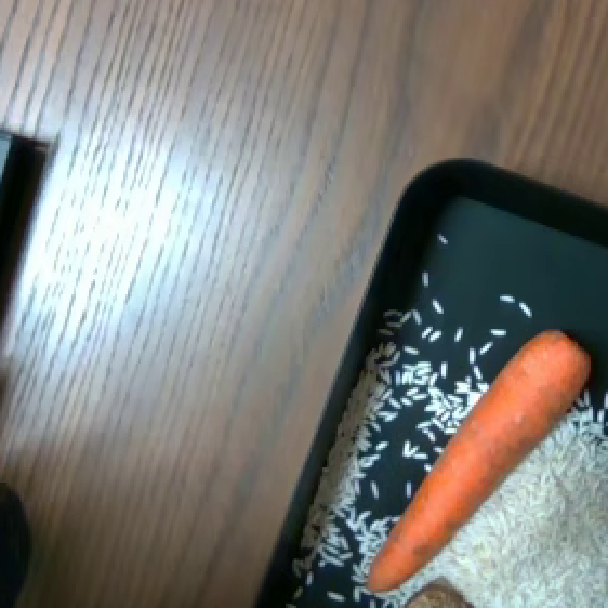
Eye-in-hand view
Wider than 0.01 m? I mean the carrot.
Yes
Checking: how far is the carrot from my camera right now?
0.280 m
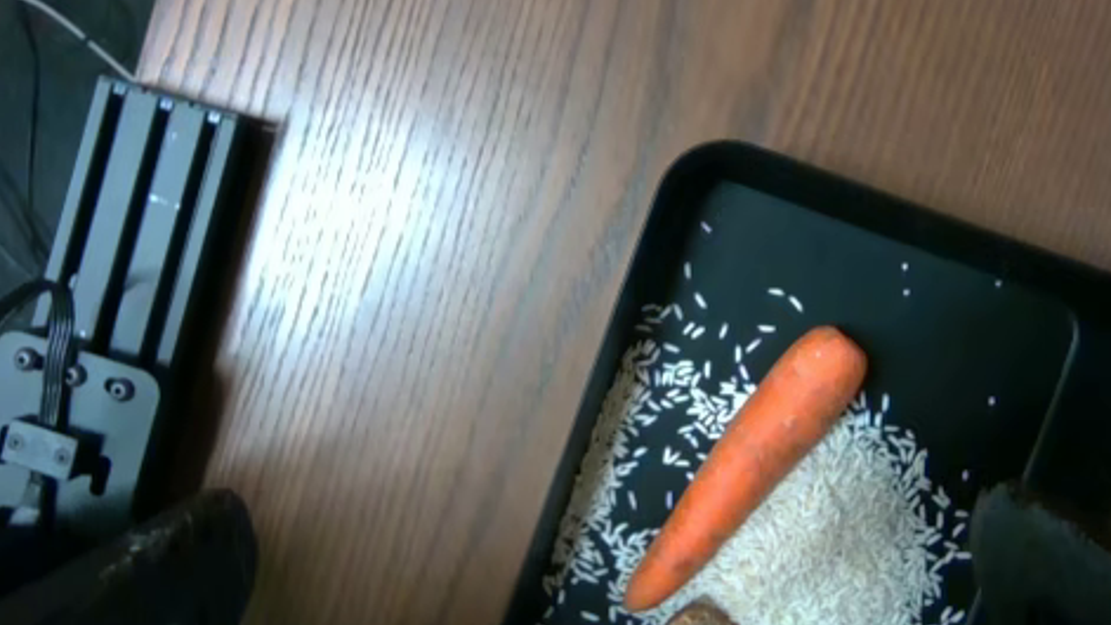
Checking: how far is the carrot from my camera right now?
0.281 m
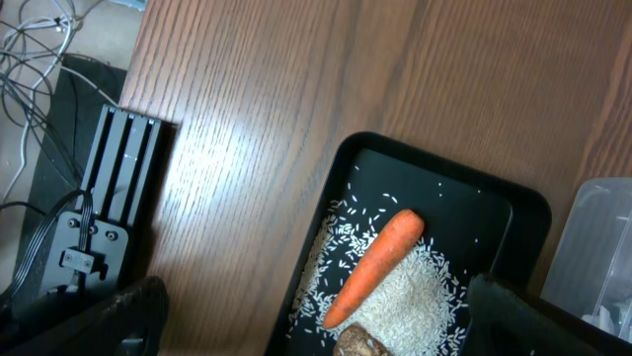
Checking: how far is the carrot from my camera right now?
0.281 m
